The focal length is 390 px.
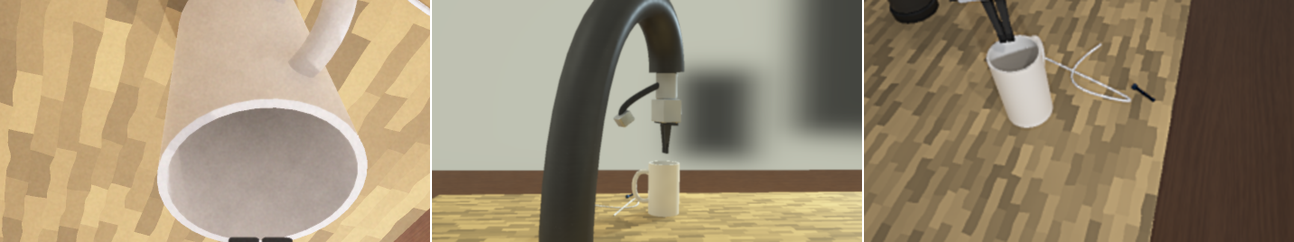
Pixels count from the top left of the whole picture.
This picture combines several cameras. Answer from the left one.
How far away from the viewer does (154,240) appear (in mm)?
337

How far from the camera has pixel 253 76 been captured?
0.386 feet

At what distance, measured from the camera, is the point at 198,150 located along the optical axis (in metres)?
0.174

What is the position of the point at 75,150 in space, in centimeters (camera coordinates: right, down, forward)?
(-9.7, 2.0, 27.0)

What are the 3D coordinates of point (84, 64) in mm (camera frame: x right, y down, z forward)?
(-77, -33, 228)

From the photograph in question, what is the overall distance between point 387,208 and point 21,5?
0.975ft

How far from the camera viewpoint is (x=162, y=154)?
12.2cm

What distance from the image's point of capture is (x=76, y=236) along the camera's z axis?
1.086 ft

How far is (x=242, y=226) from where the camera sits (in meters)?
0.153

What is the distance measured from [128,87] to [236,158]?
9.3 centimetres

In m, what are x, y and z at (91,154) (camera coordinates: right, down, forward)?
(-0.087, 0.024, 0.273)

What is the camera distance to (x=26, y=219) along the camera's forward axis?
1.037 feet

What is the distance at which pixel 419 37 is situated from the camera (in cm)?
22.0

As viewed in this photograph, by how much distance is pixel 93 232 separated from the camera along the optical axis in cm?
32.8
